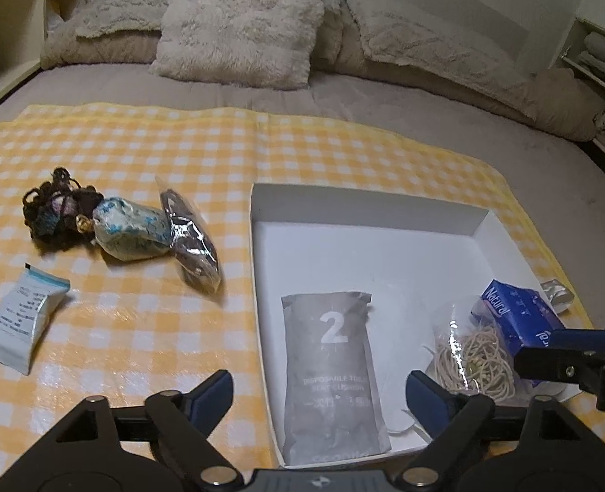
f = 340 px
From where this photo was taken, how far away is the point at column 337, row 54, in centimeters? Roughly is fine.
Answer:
~81 centimeters
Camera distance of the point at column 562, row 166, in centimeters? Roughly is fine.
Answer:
~84 centimeters
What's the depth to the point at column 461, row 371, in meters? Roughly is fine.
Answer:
~0.25 meters
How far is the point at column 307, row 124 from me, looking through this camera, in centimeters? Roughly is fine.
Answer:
~57 centimeters
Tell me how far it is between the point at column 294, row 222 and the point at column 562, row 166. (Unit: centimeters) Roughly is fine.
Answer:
~97 centimeters
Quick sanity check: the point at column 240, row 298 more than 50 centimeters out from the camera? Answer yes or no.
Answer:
No
